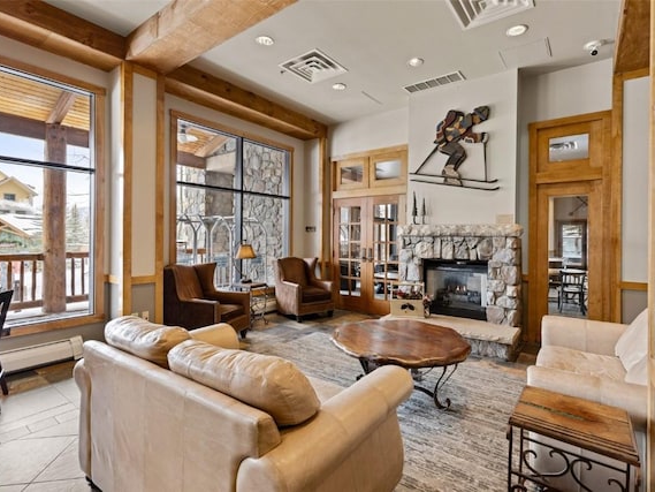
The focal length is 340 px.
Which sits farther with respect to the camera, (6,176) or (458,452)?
(6,176)

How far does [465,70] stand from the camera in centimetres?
414

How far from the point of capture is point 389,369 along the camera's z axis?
63.0 inches

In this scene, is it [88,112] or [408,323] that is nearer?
[408,323]

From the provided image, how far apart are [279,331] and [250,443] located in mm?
3819

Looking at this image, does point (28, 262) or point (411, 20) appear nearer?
point (411, 20)

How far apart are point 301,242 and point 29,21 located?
14.7ft

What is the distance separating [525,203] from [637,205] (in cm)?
110

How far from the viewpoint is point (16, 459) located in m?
2.07

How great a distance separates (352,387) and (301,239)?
520 centimetres

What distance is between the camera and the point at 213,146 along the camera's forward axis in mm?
5281

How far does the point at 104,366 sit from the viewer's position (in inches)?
64.4

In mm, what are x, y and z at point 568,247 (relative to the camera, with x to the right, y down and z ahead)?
(2967, 15, 4038)

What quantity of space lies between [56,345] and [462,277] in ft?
15.6

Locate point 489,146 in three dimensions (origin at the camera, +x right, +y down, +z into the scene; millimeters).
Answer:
(2099, -1277, 4276)

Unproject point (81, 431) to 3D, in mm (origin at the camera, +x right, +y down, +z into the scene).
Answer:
(-1263, 954, 1795)

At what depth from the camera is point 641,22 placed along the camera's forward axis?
263 cm

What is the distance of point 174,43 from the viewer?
324 centimetres

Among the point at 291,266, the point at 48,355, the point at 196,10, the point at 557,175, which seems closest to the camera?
the point at 196,10

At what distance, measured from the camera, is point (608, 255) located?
3756mm

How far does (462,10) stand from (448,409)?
346cm

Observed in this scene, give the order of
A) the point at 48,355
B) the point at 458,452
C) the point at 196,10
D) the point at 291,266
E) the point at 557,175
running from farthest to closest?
the point at 291,266 → the point at 557,175 → the point at 48,355 → the point at 196,10 → the point at 458,452

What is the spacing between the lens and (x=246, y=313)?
173 inches
